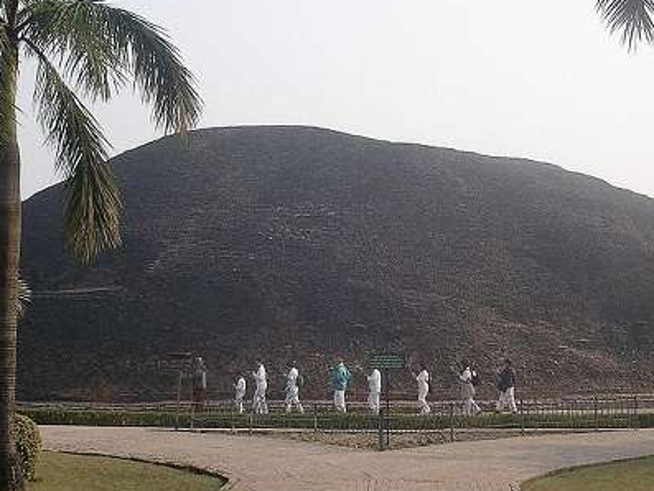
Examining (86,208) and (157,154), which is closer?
(86,208)

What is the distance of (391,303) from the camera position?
48524 mm

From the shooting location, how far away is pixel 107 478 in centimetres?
1666

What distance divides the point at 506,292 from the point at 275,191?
46.2ft

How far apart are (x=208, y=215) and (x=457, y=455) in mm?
37630

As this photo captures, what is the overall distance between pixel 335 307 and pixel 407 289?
3938 mm

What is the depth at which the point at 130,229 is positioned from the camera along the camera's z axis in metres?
55.8

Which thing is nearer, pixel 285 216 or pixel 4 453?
pixel 4 453

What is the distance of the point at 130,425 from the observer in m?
30.9

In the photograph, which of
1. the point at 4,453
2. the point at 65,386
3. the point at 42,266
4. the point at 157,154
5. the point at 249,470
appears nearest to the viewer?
the point at 4,453

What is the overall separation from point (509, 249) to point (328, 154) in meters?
12.9

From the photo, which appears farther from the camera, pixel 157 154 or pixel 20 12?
pixel 157 154

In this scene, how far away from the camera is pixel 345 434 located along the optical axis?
86.1 feet

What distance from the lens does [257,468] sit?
18.0m

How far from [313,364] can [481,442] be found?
69.9 ft

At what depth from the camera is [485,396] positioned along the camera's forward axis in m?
42.8

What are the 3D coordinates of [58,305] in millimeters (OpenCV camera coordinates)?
(-12016, 2699, 49324)

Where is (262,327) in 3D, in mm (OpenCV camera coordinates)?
(-2744, 3495, 46757)

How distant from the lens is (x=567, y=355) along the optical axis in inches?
1855

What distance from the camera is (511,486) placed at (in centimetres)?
1511

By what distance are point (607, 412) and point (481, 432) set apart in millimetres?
8616

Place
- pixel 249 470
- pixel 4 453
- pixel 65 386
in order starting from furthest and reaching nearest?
pixel 65 386 → pixel 249 470 → pixel 4 453

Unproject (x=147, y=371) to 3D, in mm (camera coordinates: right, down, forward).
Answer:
(-7226, 5082, 44184)
